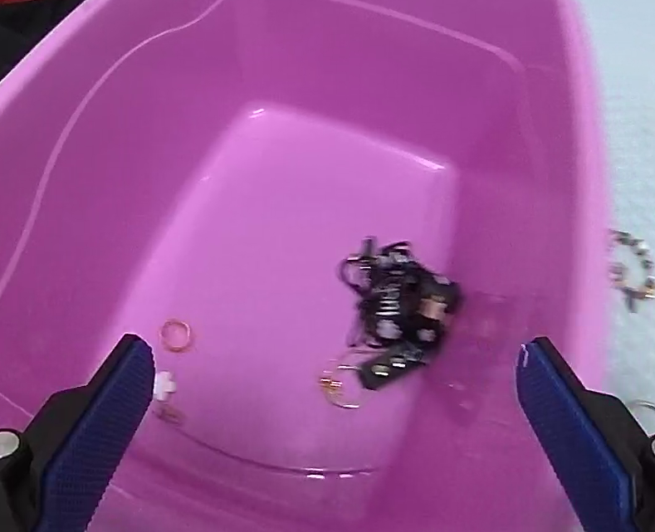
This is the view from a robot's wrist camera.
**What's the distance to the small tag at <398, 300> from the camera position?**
Approximately 12.6 inches.

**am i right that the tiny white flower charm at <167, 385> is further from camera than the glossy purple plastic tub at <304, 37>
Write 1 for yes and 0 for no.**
0

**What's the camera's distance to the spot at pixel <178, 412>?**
About 12.1 inches.

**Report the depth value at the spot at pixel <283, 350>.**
The spot at pixel <283, 350> sits about 13.1 inches away.

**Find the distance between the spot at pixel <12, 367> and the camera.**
I'd say 8.4 inches.

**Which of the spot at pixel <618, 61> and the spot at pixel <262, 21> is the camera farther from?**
The spot at pixel <618, 61>.

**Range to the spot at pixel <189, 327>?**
Estimated at 13.1 inches.

